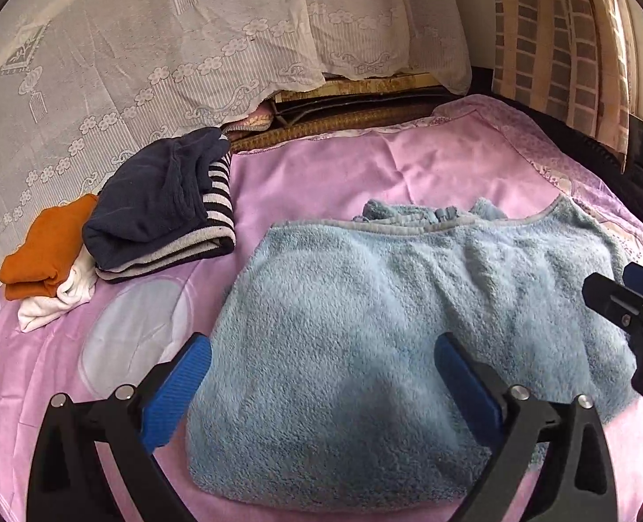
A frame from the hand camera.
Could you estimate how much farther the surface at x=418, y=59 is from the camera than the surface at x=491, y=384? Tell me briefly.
Around 44.3 cm, I think.
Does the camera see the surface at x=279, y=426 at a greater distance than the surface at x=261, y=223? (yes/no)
No.
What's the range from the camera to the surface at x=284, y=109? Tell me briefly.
Around 53.8 cm.
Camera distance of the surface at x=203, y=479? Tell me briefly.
Looks like 10.3 cm.
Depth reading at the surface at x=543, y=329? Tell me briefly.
Roughly 12.2 cm.
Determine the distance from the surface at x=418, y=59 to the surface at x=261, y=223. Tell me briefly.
That's roughly 58.8 cm.
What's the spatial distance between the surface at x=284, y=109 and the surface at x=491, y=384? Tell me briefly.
Best guess: 61.8 cm.
